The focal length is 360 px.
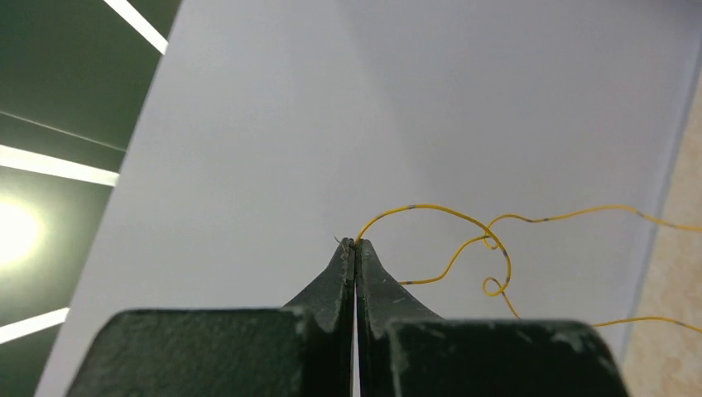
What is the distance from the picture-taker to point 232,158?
24.78 inches

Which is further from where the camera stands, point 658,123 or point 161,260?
point 658,123

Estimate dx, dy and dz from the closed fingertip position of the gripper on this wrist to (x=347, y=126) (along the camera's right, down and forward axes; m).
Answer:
(-0.017, -0.147, 0.490)

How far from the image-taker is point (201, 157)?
627mm

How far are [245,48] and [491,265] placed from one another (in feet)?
1.939

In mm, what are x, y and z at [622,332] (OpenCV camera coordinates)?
(470, 236, 624)

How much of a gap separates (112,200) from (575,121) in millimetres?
845

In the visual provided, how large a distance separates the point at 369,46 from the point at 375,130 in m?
0.153

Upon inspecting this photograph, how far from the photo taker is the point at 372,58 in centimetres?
64.5

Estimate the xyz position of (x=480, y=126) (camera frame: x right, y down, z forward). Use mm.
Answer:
(225, -130, 649)

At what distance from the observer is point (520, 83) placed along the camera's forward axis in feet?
2.143

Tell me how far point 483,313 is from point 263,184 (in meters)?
0.457

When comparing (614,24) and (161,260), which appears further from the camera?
(614,24)

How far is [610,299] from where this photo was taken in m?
0.651

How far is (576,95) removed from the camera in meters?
0.657

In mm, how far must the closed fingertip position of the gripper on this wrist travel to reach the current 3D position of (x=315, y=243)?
491

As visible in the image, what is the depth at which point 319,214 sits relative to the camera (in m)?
0.633

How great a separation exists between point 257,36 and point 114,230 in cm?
42.4

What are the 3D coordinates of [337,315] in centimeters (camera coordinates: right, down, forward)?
(-0.4, 2.3, 7.2)

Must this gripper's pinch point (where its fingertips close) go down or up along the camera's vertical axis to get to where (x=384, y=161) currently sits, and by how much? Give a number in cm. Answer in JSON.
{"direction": "up", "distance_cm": 8.5}

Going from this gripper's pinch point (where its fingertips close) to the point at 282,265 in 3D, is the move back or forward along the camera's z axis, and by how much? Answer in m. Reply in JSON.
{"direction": "forward", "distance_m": 0.479}

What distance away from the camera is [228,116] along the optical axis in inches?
24.88

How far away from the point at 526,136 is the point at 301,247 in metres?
0.454

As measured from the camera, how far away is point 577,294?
650 millimetres
